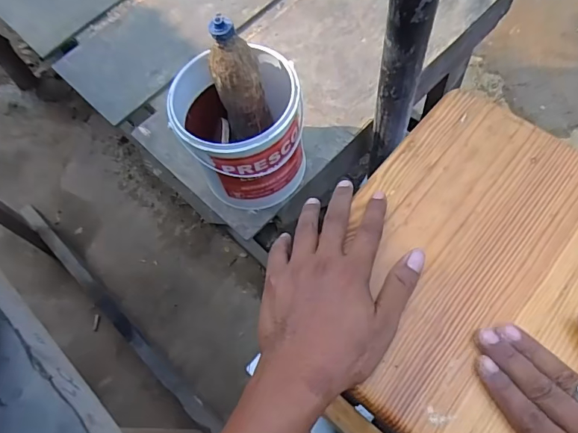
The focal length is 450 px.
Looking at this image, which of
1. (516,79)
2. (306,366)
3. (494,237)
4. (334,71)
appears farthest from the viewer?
(516,79)

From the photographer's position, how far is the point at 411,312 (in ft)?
1.11

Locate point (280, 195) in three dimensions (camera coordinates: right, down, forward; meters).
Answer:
(-0.015, -0.037, 0.782)

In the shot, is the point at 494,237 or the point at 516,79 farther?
the point at 516,79

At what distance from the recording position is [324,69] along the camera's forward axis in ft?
2.90

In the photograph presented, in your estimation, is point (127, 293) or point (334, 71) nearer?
point (334, 71)

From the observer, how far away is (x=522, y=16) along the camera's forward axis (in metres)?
1.96

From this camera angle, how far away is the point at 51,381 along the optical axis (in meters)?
0.52

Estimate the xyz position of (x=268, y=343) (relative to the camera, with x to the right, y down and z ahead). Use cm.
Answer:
(-1.4, 8.9, 31.4)

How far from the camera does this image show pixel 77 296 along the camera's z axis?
1.60 meters

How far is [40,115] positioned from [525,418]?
2.07 m

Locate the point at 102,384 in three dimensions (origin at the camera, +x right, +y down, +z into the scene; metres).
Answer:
(-0.558, 0.504, 1.343)

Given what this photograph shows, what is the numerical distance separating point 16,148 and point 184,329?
1049 millimetres

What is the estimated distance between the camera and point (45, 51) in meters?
1.01

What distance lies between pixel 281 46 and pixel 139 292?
0.92 meters

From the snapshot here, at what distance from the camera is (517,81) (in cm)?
185.9

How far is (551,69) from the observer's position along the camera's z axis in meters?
1.83

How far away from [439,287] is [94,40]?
3.113 feet

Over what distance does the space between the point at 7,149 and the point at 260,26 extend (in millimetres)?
1354

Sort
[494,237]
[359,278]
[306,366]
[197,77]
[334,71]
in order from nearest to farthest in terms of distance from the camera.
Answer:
[306,366]
[359,278]
[494,237]
[197,77]
[334,71]

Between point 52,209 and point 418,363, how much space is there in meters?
1.65

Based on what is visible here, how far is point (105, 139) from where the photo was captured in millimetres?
1828

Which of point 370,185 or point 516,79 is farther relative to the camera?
point 516,79
